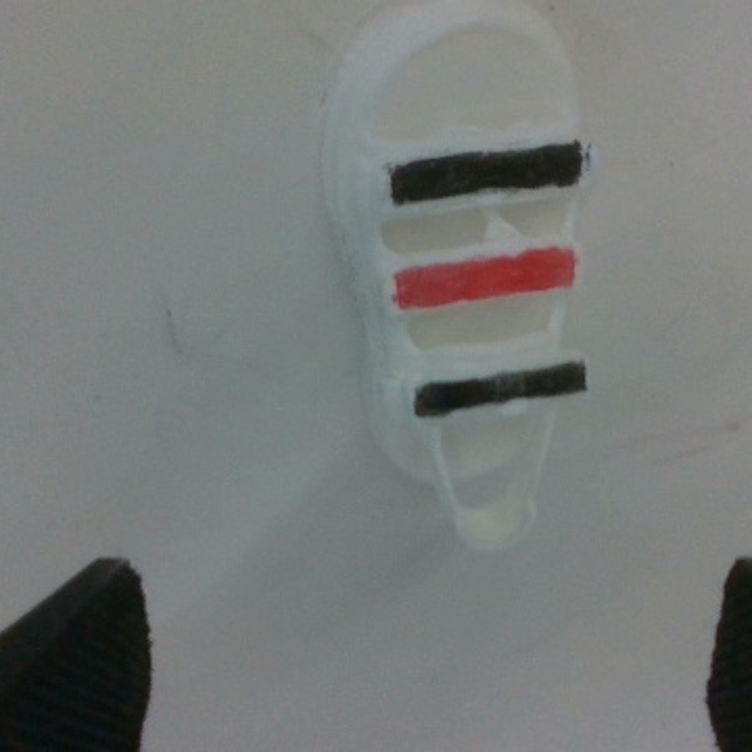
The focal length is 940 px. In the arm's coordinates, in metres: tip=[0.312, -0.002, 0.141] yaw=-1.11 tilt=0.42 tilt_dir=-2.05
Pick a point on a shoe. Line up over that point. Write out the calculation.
Shoe: at (458, 264)
Going straight down, the gripper lands at: (283, 176)
Gap right in the image ≈ 0.029 m
Gap up in the image ≈ -0.004 m
Image right, in the arm's axes = (cos(yaw), sin(yaw)) = (cos(-1.11), sin(-1.11)) = (0.445, -0.896)
Image up, in the arm's axes = (-sin(yaw), cos(yaw)) = (0.896, 0.445)
Move = gap right × image right + gap up × image up = 0.029 × (0.445, -0.896) + (-0.004) × (0.896, 0.445) = (0.009, -0.028) m
Target = tip + move = (0.312, -0.002) + (0.009, -0.028) = (0.321, -0.030) m
Distance to move = √(0.009² + (-0.028)²) = 0.029 m
Lined up before moving (within 0.02 m)? 0.029 ≥ 0.02, so no
